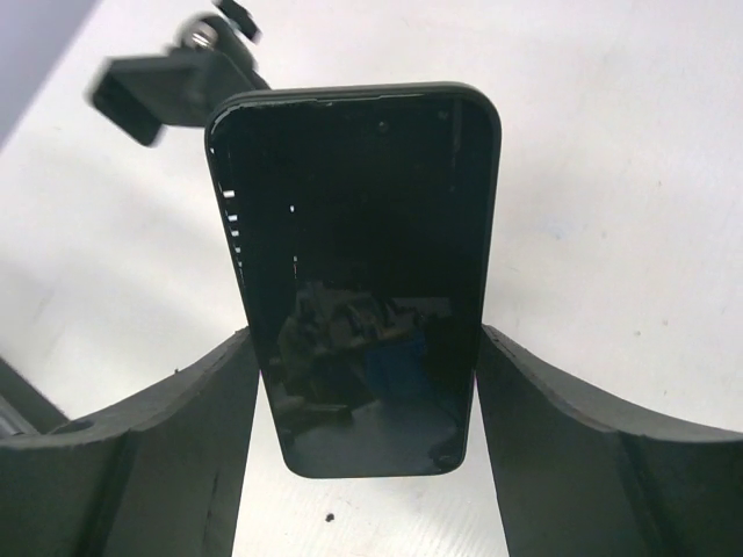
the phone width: 0.070 m
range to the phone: 0.113 m
